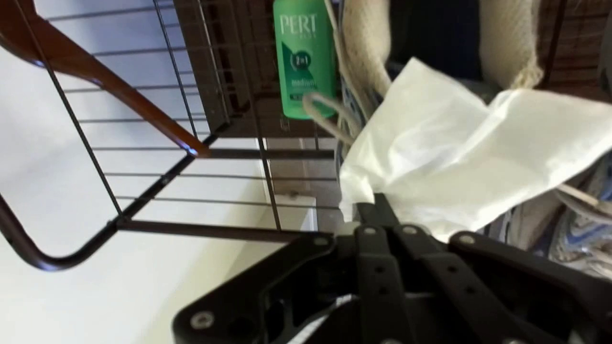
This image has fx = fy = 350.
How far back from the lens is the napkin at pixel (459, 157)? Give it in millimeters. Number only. 158
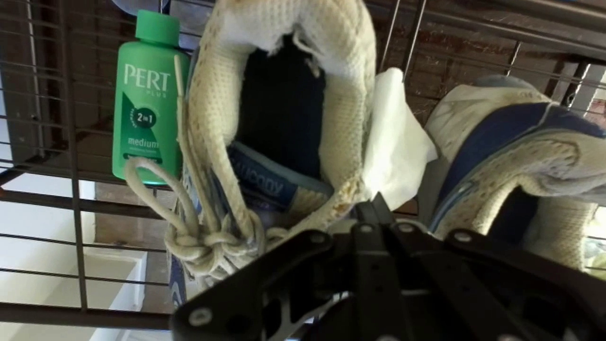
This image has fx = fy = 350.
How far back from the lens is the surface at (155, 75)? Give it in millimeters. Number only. 190
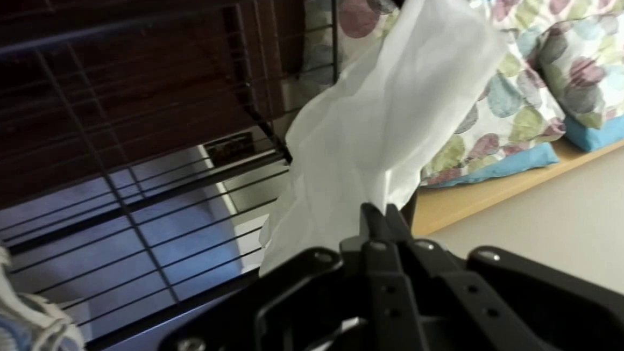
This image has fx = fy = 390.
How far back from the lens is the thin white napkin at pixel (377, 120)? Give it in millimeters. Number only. 165
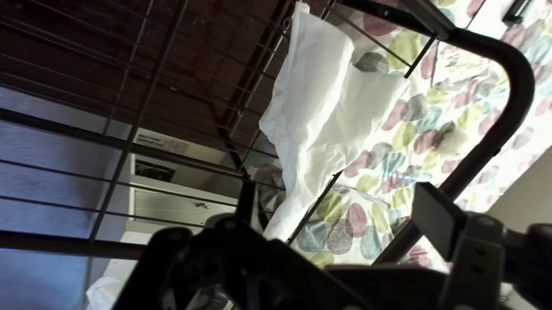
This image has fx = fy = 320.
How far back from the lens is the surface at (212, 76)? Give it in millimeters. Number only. 539
